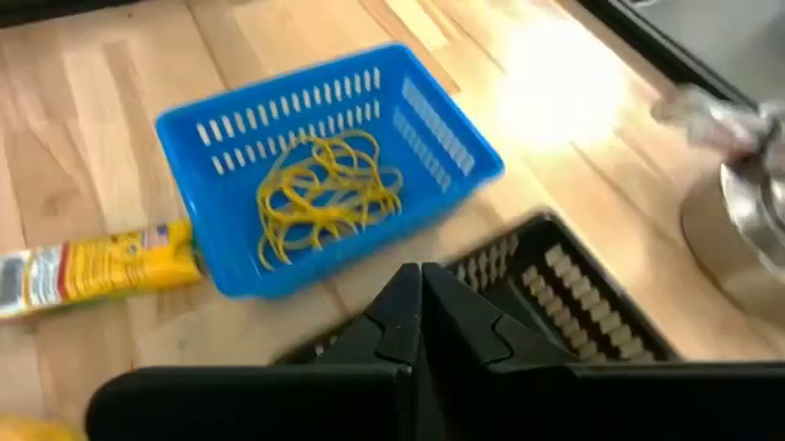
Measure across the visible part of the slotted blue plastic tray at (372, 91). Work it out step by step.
True size ≈ 15.1 cm
Opposite edges: (190, 216), (466, 117)
Size in pixels = √((466 - 190)² + (216 - 117)²) = 293 px
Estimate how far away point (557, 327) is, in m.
0.219
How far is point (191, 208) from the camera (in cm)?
17.9
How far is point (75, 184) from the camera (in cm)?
24.4
